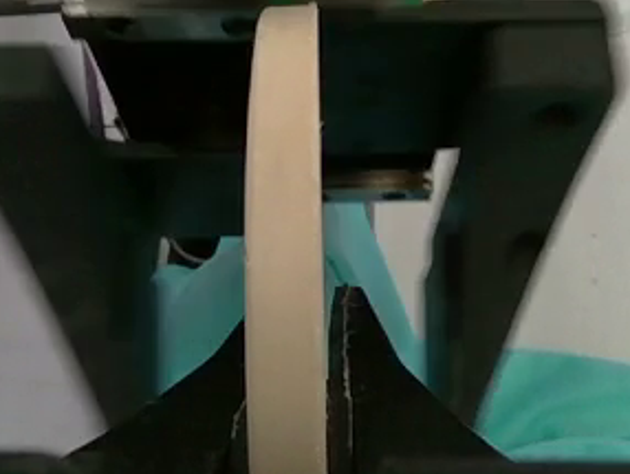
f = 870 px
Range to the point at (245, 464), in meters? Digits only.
0.091
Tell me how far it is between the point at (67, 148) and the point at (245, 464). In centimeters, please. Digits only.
8.1
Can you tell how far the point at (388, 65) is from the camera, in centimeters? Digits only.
15.5
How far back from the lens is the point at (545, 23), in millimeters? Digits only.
144
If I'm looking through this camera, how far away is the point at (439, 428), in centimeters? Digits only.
8.8
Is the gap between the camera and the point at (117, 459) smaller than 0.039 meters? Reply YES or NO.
NO
